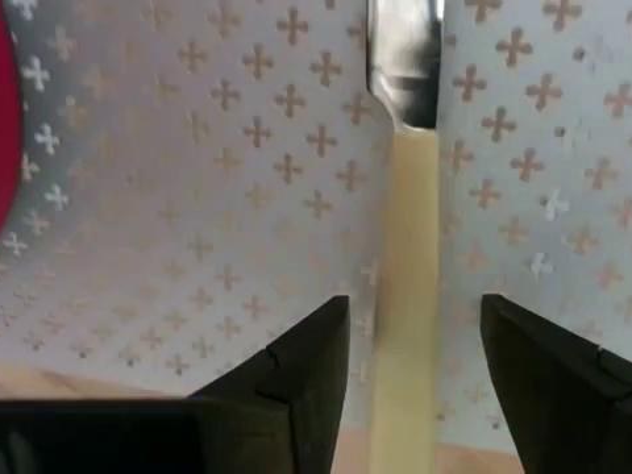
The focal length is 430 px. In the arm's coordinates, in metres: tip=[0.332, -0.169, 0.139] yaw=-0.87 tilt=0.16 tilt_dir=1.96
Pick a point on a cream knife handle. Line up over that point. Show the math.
Cream knife handle: pixel (407, 328)
Where the gripper would land: (414, 310)
Offset right in the picture ≈ -0.001 m
Offset up in the picture ≈ -0.002 m
Picture right, in the arm's axes = (cos(yaw), sin(yaw)) = (cos(-0.87), sin(-0.87)) = (0.645, -0.764)
Picture up, in the arm's axes = (-sin(yaw), cos(yaw)) = (0.764, 0.645)
Move = offset right × picture right + offset up × picture up = -0.001 × (0.645, -0.764) + (-0.002) × (0.764, 0.645) = (-0.002, -0.001) m
Target = tip + move = (0.332, -0.169) + (-0.002, -0.001) = (0.330, -0.170) m
Distance to move = √((-0.002)² + (-0.001)²) = 0.002 m
Lined up to begin with (within 0.02 m)? 0.002 < 0.02, so yes
